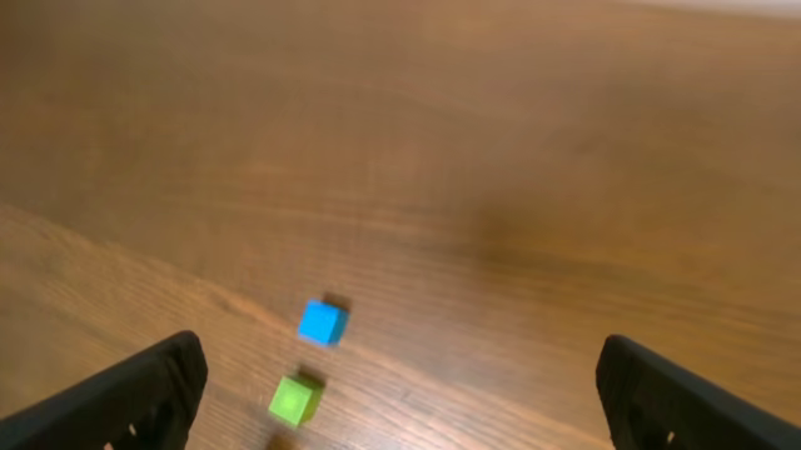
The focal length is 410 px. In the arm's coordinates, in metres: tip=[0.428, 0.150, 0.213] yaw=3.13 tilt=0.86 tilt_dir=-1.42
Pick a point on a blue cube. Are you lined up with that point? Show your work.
Blue cube: pixel (322, 324)
Spot straight below the gripper: (454, 370)
Error right in the image ≈ -0.099 m
Error up in the image ≈ 0.032 m
Image right, in the arm's axes = (cos(yaw), sin(yaw)) = (cos(3.13), sin(3.13)) = (-1.000, 0.012)
Image up, in the arm's axes = (-sin(yaw), cos(yaw)) = (-0.012, -1.000)
Move = error right × image right + error up × image up = -0.099 × (-1.000, 0.012) + 0.032 × (-0.012, -1.000) = (0.099, -0.033) m
Goal = tip + move = (0.428, 0.150) + (0.099, -0.033) = (0.527, 0.117) m
Length of the move = √(0.099² + (-0.033)²) = 0.104 m
Lined up (within 0.02 m)? 0.104 ≥ 0.02, so no
